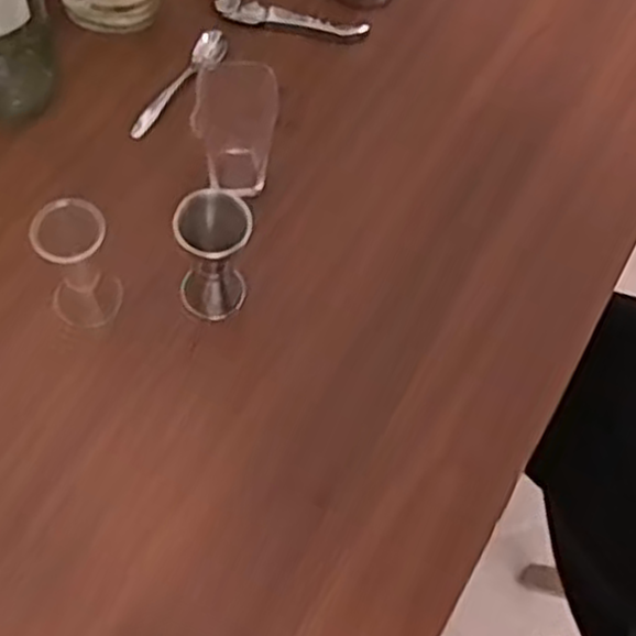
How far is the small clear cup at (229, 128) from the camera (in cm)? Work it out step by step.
Edge pixels: (250, 60), (229, 192)
Actual size ≈ 8.6 cm
Apparent size = √((250 − 229)² + (192 − 60)²) = 134 px
Focal length ≈ 850 px
Distance = focal length × actual size / apparent size = 850 × 8.6 / 134 = 54.6 cm
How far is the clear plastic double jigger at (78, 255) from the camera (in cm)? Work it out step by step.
Edge pixels: (59, 199), (90, 329)
Actual size ≈ 7.9 cm
Apparent size = √((90 − 59)² + (329 − 199)²) = 134 px
Distance = focal length × actual size / apparent size = 850 × 7.9 / 134 = 50.1 cm
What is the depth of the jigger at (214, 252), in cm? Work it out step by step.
Edge pixels: (216, 187), (202, 320)
Actual size ≈ 8.0 cm
Apparent size = √((216 − 202)² + (320 − 187)²) = 134 px
Distance = focal length × actual size / apparent size = 850 × 8.0 / 134 = 50.7 cm
